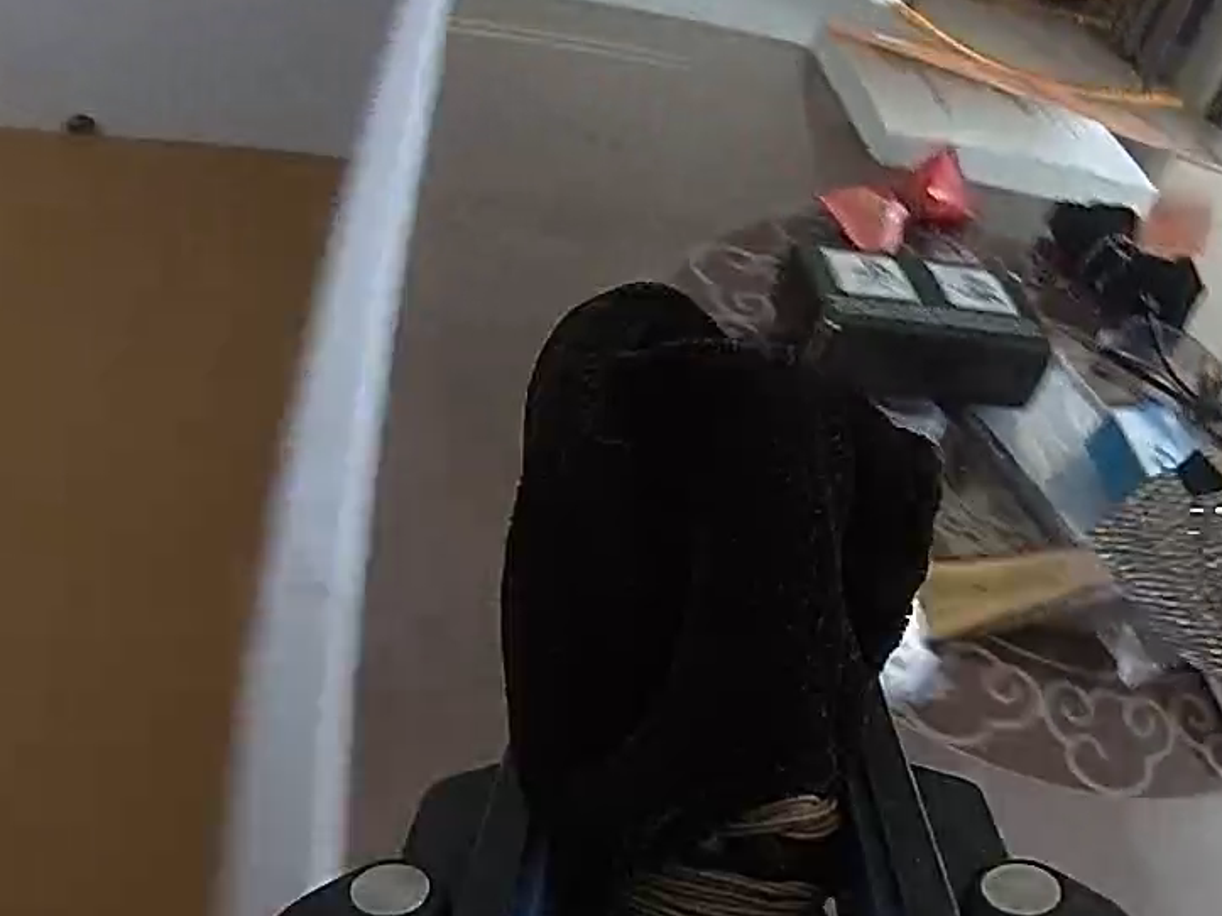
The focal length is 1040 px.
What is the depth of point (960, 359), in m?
0.398
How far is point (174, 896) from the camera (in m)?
0.214
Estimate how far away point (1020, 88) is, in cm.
66.5
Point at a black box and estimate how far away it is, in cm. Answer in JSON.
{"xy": [908, 328], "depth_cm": 38.7}
